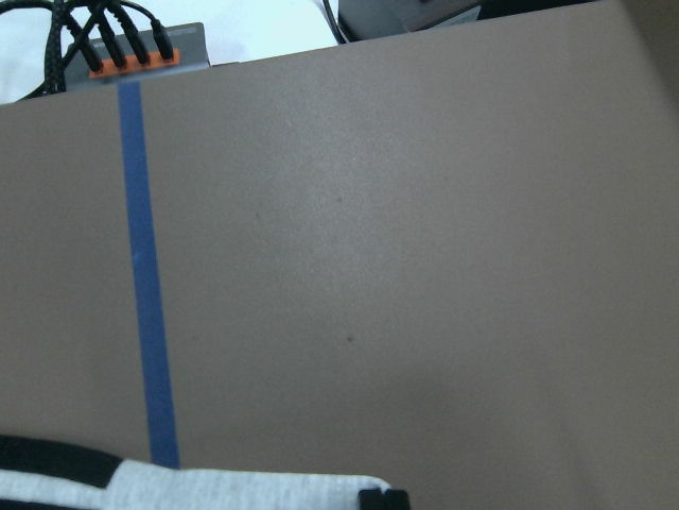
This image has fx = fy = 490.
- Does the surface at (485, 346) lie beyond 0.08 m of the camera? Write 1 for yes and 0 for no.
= 1
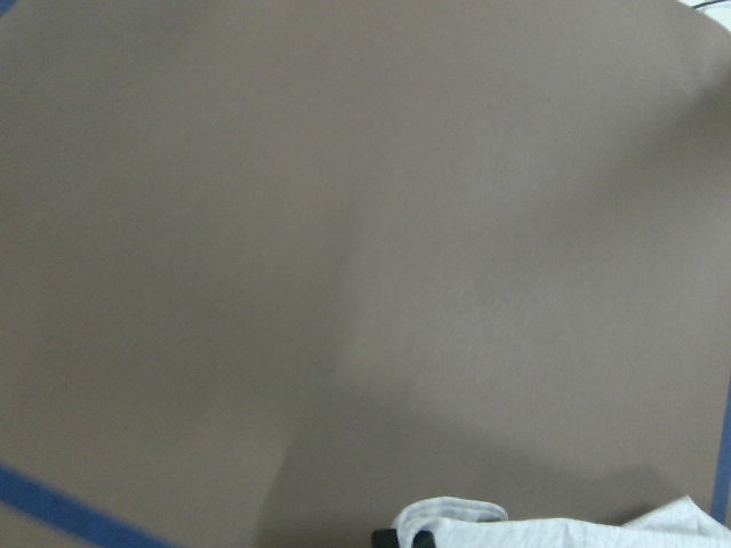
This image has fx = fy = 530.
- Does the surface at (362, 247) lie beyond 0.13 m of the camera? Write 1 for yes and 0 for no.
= 1
